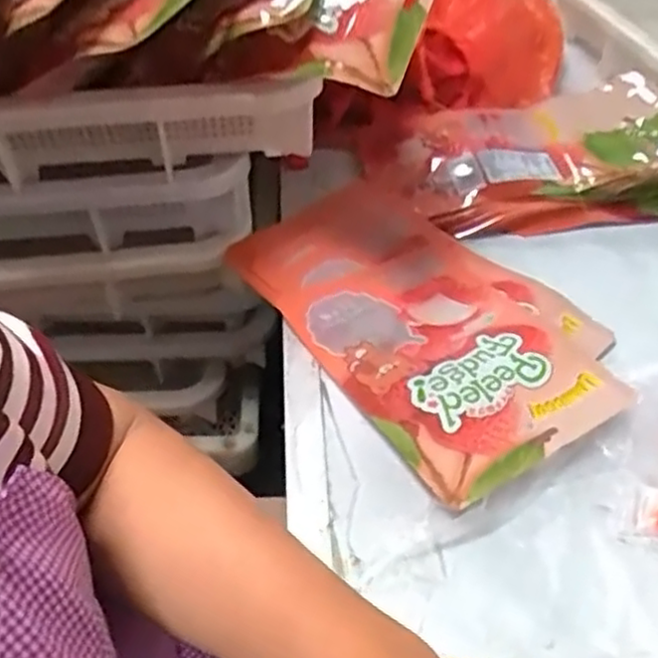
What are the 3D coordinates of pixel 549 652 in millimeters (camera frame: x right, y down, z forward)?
(116, 171, 355)

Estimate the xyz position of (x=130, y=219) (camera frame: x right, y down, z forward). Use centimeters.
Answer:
(-15.1, -8.3, 56.6)

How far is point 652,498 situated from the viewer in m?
0.406

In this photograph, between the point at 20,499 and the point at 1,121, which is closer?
the point at 20,499

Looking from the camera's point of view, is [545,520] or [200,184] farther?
[200,184]

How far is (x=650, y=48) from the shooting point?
0.730 m

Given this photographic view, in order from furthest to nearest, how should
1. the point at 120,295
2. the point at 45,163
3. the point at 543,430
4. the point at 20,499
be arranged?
the point at 120,295, the point at 45,163, the point at 543,430, the point at 20,499

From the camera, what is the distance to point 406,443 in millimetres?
437

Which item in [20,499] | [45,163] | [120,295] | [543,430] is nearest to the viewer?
[20,499]

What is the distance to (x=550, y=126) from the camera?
685mm

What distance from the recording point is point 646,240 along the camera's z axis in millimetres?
621

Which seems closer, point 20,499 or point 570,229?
point 20,499

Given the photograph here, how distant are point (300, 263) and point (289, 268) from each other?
10mm

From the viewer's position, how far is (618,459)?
431 millimetres

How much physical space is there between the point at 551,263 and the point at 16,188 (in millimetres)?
413

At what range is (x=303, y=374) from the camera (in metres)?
0.494

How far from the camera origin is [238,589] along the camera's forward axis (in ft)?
0.903

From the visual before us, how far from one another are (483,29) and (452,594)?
58.6cm

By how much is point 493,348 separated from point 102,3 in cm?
31.9

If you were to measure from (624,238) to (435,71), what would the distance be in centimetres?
25.2

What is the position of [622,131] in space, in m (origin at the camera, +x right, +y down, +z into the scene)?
(0.270, -0.180, 0.649)

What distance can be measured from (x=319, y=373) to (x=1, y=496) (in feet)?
0.894

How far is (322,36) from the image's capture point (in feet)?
1.464
